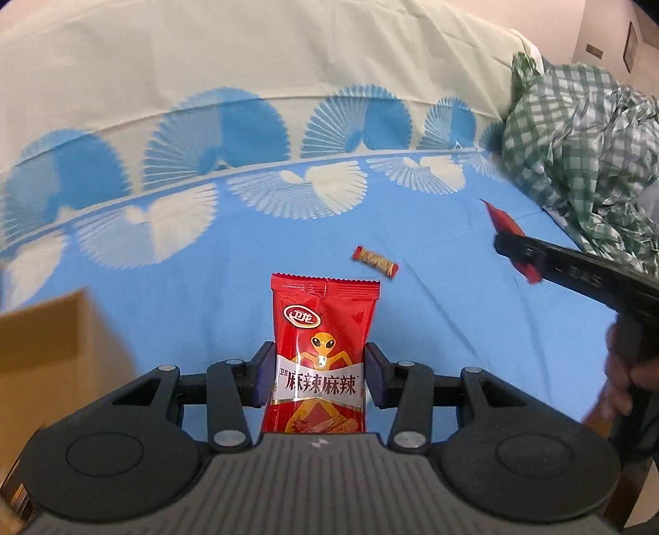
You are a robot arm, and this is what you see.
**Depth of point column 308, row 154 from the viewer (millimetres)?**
Point column 308, row 154 sits about 580 millimeters away.

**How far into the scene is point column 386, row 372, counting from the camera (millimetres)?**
About 109 millimeters.

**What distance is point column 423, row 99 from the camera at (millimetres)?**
Looks like 612 millimeters.

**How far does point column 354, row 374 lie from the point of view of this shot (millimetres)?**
Roughly 148 millimeters.

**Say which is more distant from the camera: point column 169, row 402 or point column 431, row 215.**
Point column 431, row 215 is further away.

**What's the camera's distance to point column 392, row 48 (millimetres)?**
The depth is 507 millimeters.

